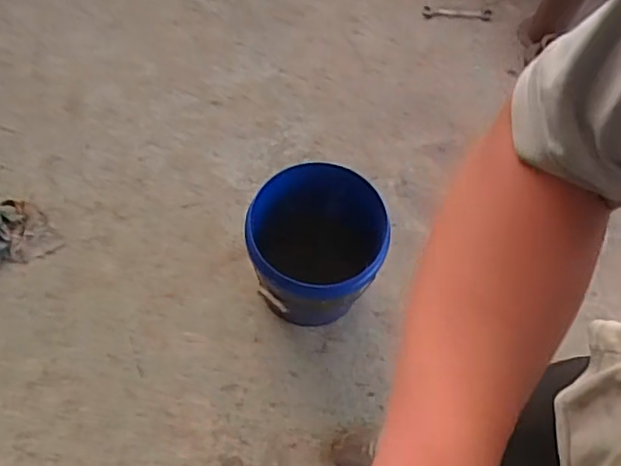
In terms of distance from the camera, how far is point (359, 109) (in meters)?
1.546

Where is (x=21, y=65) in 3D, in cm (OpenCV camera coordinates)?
(-80.5, -46.6, 164.2)

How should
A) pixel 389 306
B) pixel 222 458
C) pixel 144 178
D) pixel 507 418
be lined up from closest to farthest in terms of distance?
pixel 507 418, pixel 222 458, pixel 389 306, pixel 144 178

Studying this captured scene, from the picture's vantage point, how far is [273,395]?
129.2 centimetres

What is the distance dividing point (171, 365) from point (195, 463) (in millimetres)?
214

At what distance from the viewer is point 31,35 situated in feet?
5.420

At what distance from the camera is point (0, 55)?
1.648 m

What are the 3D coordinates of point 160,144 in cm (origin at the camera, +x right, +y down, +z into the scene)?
(-38.8, -23.0, 153.7)

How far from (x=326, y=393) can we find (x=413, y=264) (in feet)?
1.168

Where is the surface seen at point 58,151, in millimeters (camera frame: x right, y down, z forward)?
(-659, -213, 1547)

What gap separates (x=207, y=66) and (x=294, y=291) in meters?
0.780

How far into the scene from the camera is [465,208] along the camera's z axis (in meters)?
0.359

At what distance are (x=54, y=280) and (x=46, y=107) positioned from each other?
0.512 m

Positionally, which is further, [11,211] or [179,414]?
[11,211]

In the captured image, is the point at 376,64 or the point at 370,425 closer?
the point at 370,425

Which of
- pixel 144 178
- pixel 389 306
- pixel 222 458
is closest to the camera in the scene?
pixel 222 458

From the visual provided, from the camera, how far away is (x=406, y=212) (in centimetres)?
145.2

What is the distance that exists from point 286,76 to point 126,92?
16.98 inches

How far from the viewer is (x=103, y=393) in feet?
4.254

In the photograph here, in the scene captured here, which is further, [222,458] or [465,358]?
[222,458]

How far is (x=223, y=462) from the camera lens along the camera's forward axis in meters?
1.233

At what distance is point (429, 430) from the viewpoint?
31.9 centimetres

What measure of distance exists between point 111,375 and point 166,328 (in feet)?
0.512
